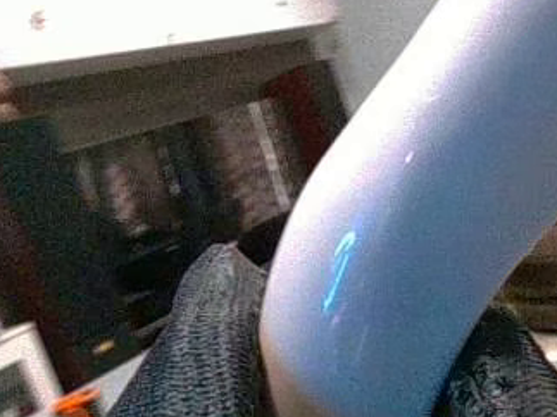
Query: Depth of the surface at (250, 316) from the viewer? Round it. Tell me briefly.
Result: Looks like 3 in.
Query: Depth of the surface at (283, 309) from the viewer? Round it. Tell me briefly.
Result: Looks like 3 in.
Query: Tell me if the surface at (509, 68) is nearer to the camera than 6 in. Write 1 for yes and 0 for no.
Result: 1
Query: Check whether the distance from the camera to the surface at (502, 388) is below 1.5 in. Write 1 for yes and 0 for no.
Result: 0
